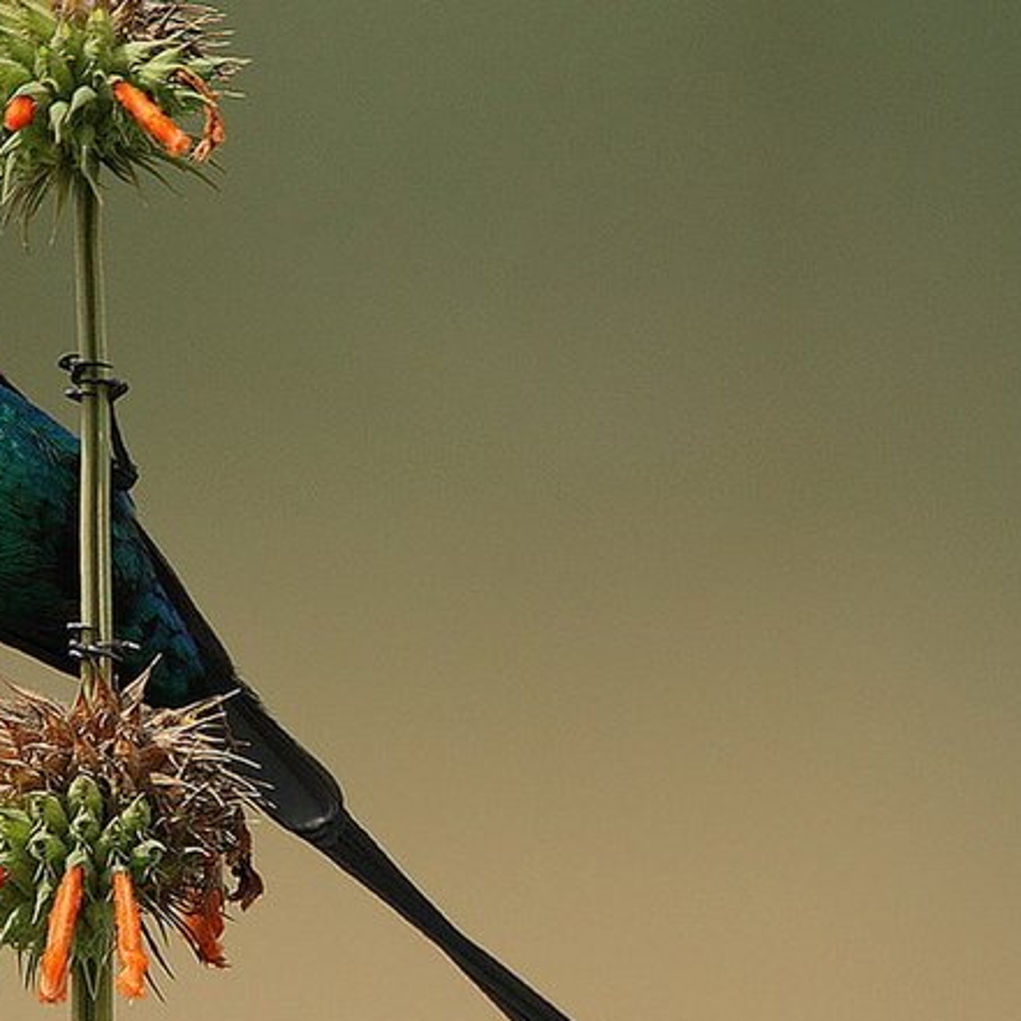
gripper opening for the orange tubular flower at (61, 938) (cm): 0.5
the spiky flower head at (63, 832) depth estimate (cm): 55.5
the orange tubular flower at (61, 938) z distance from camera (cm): 53.5
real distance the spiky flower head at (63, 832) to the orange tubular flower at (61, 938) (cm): 2.5
